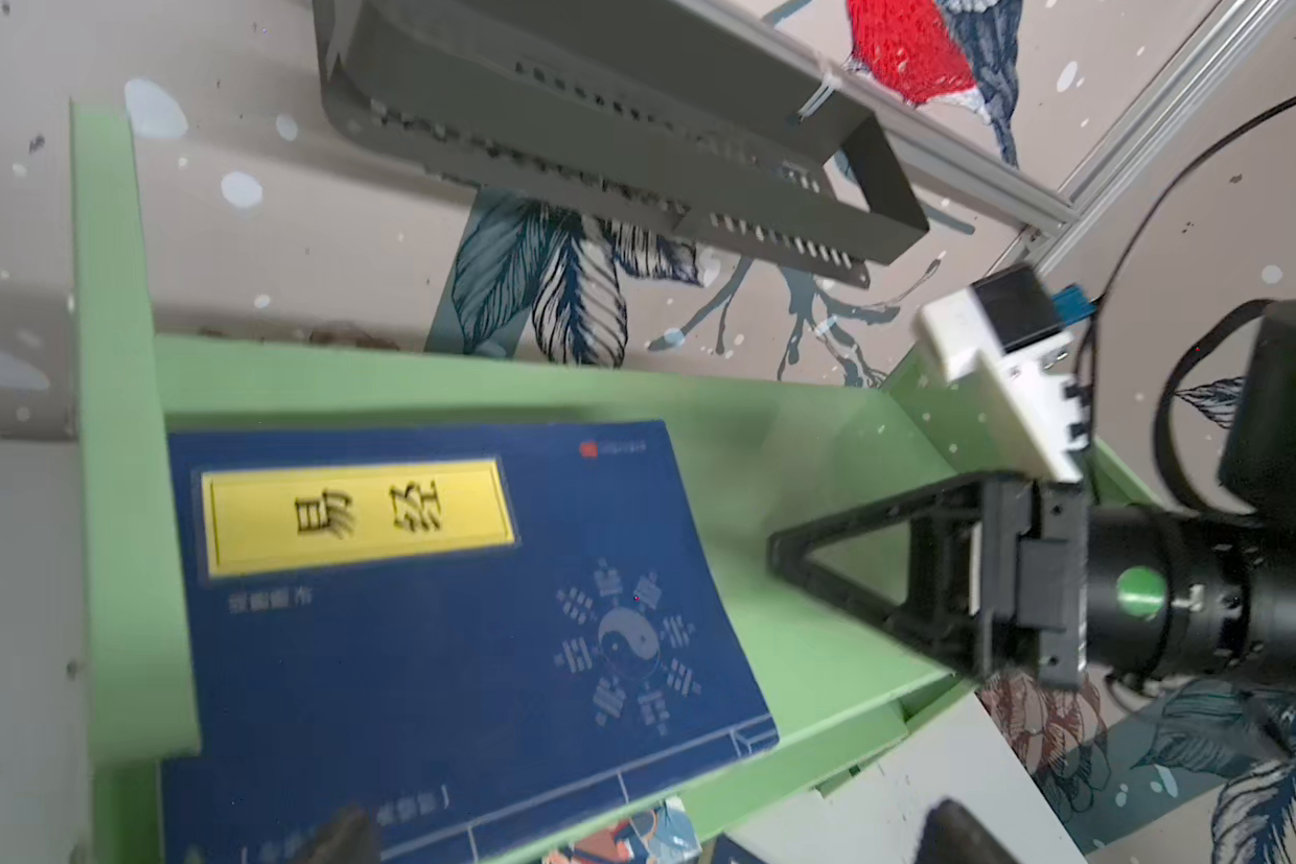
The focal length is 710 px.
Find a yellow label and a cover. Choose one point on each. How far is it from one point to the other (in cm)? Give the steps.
Yellow label: at (345, 514), depth ≈ 22.0 cm
Cover: at (470, 662), depth ≈ 21.4 cm
Difference in the image plane ≈ 5.8 cm
Depth difference = 22.0 - 21.4 = 0.6 cm
Straight-line distance = sqrt(difference in the image plane^2 + depth difference^2) = sqrt(5.8^2 + 0.6^2) = 5.8 cm
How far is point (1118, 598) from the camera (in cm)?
24.1
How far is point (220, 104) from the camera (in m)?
0.422
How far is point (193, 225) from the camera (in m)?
0.461
